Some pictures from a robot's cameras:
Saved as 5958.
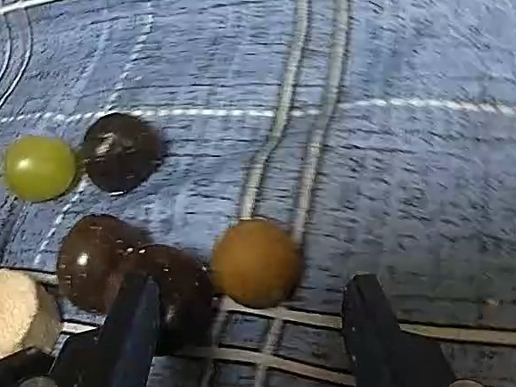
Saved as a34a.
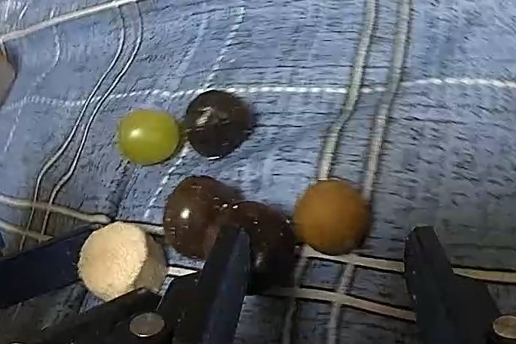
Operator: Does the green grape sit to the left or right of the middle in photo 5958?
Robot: Left
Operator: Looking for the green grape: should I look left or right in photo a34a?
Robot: Left
